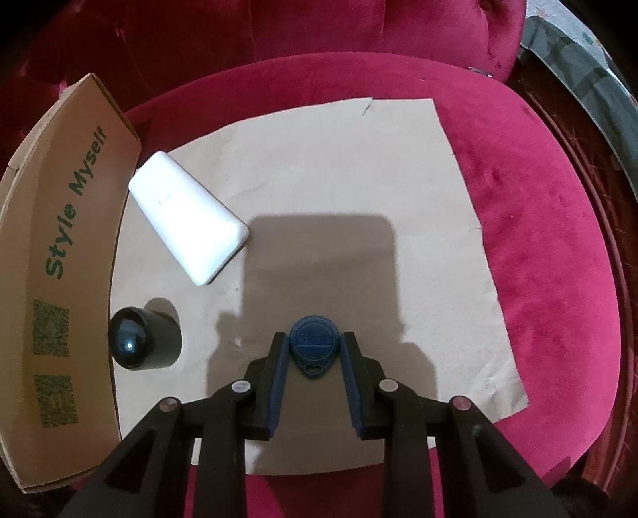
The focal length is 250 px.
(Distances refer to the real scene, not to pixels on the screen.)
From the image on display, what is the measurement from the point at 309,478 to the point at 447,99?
0.35m

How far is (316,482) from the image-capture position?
0.11 metres

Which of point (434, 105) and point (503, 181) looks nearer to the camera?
point (503, 181)

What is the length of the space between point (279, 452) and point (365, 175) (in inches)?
7.23

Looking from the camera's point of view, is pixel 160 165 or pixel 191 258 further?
pixel 160 165

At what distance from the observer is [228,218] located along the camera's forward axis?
0.14 metres

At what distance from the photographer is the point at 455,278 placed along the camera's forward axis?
0.14 meters

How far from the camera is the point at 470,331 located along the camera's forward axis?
5.06 inches

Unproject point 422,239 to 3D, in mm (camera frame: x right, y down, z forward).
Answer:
(68, -23, 144)

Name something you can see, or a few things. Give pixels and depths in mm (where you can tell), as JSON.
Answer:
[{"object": "black cylinder", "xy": [144, 342], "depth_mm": 107}, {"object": "blue key fob", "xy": [313, 344], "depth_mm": 120}, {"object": "red seat cushion", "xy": [550, 255]}, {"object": "brown paper sheet", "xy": [319, 167], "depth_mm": 157}, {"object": "white power bank", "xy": [187, 219], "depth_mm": 137}]

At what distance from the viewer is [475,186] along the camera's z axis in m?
0.15

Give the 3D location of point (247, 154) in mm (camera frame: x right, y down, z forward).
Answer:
(-51, -92, 163)

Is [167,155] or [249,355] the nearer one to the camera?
[249,355]

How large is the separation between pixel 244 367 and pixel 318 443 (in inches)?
2.42

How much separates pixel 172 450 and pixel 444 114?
29.4 cm

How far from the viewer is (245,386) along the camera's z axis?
0.254 feet

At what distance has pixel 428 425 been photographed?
62 millimetres

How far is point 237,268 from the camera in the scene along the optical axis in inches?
5.71
